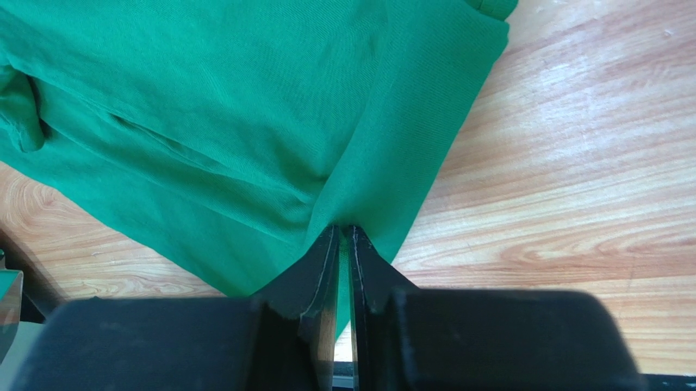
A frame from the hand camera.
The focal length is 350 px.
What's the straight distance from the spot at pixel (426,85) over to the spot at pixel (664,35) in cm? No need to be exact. 8
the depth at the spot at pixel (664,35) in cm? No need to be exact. 11
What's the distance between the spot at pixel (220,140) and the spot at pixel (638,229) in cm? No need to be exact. 19
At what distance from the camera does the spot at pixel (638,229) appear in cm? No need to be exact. 14
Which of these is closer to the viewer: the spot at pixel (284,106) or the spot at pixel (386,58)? spot at pixel (386,58)
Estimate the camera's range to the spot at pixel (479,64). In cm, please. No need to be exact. 13
